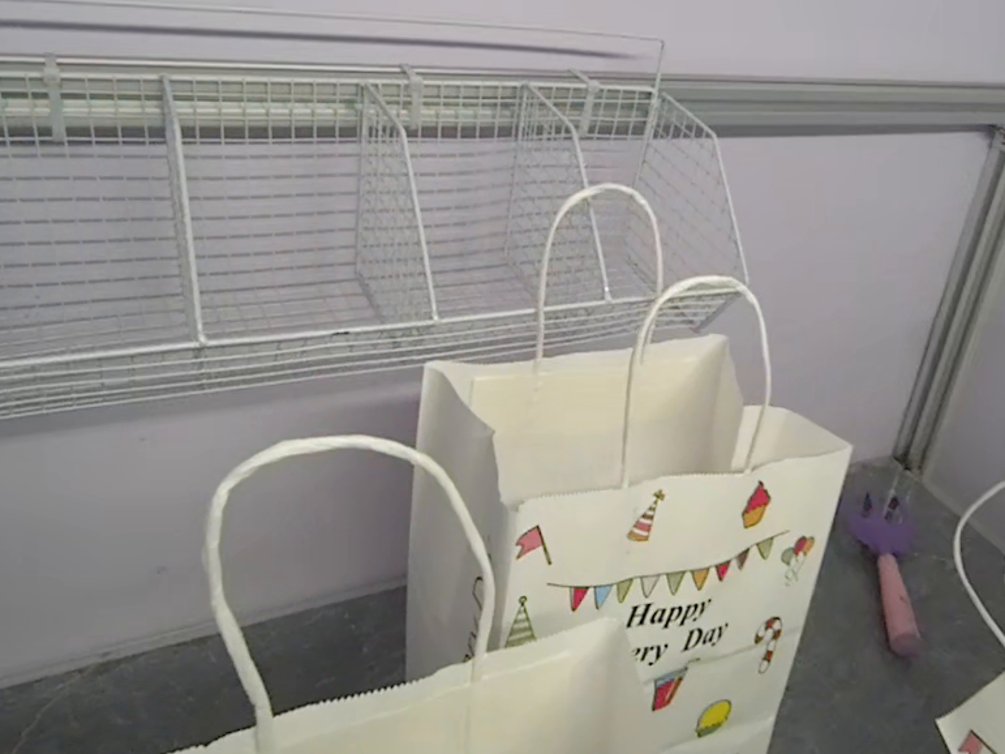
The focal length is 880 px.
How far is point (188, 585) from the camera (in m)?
0.663
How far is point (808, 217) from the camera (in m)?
0.817
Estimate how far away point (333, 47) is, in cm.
54.9
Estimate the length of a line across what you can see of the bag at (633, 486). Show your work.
Actual size ≈ 24.6 cm
Edges: (418, 426), (826, 540)
Size in the image = √((826 - 418)² + (540 - 426)²) = 424 px
